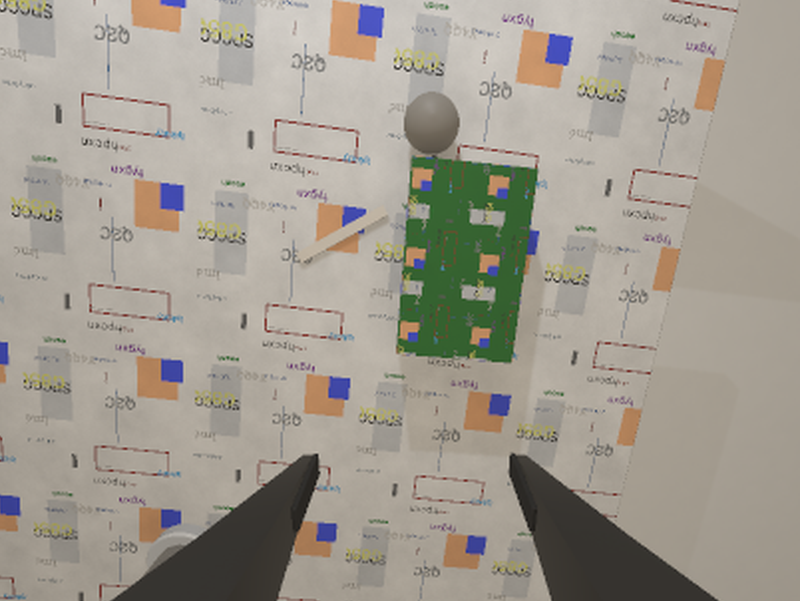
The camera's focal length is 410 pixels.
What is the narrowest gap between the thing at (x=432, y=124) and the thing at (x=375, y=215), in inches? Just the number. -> 2.6
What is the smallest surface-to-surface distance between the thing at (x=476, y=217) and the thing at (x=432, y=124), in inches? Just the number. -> 0.5
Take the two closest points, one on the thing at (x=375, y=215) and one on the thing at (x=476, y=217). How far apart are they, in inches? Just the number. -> 0.8
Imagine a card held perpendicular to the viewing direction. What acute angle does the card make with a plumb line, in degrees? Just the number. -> 84
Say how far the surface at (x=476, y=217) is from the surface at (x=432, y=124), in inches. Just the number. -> 3.9
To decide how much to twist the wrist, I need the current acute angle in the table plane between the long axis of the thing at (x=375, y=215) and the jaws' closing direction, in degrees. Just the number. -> 28
